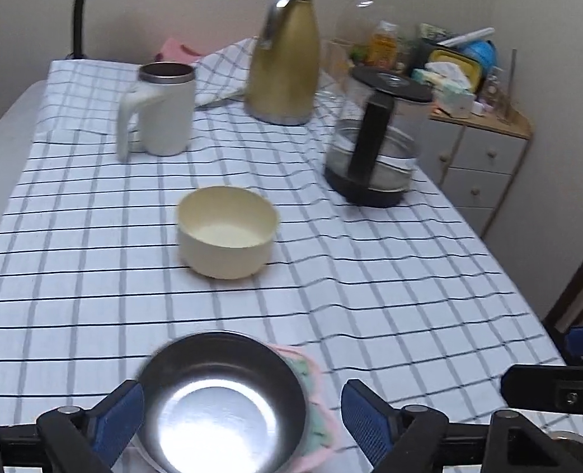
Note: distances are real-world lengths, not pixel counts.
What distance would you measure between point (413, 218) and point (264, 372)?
405 millimetres

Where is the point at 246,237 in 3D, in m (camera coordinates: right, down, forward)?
(-0.054, 0.001, 0.500)

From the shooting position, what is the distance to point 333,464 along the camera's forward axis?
0.31 meters

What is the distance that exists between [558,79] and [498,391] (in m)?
1.06

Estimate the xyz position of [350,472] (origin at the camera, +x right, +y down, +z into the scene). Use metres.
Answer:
(0.054, 0.192, 0.303)

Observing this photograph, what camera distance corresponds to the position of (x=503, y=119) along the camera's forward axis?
116.3cm

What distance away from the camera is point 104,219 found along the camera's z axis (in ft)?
1.61

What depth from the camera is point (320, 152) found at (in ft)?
2.39

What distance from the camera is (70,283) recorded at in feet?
1.31

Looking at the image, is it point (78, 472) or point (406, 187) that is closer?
point (78, 472)

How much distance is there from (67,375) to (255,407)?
172 mm

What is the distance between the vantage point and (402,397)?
0.38 metres

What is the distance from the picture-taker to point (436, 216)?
0.64 m

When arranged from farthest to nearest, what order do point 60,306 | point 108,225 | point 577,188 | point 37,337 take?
point 577,188
point 108,225
point 60,306
point 37,337

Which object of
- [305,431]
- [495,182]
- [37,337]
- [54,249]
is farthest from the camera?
[495,182]

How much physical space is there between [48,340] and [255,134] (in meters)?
0.52

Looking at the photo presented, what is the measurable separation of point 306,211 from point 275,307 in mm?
186

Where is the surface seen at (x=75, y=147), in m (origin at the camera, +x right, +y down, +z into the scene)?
(-0.350, -0.157, 0.615)

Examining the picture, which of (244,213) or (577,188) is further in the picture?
(577,188)

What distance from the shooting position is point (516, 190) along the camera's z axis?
1.24 meters

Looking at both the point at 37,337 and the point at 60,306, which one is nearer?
the point at 37,337

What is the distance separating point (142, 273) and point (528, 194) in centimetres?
121.4

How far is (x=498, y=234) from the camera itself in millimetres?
1332
